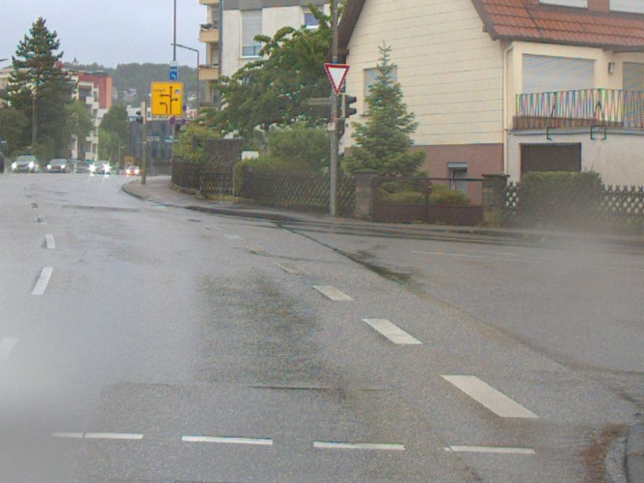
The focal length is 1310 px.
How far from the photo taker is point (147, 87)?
6174 cm

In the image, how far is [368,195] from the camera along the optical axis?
3121cm

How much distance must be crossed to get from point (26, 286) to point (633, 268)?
868 centimetres

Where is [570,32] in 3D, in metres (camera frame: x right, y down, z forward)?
(6.35, -5.09, 33.77)

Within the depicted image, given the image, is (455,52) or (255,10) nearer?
(455,52)

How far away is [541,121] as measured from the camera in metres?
33.2

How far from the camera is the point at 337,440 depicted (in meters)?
7.12

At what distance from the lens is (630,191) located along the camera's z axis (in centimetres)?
2731

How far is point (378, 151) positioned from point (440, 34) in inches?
180

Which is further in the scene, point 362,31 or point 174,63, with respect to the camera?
point 174,63

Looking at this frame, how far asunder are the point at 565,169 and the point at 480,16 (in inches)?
224

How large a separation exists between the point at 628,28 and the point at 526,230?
35.1 ft

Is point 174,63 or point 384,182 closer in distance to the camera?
point 384,182

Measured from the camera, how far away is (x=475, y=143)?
3379 centimetres

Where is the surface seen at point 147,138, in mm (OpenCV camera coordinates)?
(-8270, -4620, 61990)

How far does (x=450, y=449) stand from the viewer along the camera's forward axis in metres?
7.11

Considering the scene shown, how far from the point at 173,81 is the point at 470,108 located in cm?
3008

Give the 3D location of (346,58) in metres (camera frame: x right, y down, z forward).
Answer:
(0.72, -5.20, 39.08)

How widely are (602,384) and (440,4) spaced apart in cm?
2663

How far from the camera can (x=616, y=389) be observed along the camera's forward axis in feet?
29.6

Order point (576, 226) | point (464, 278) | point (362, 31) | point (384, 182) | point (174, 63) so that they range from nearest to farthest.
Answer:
point (464, 278) < point (576, 226) < point (384, 182) < point (362, 31) < point (174, 63)

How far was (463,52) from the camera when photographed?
34.2 metres

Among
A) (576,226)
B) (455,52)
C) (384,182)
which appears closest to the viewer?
(576,226)
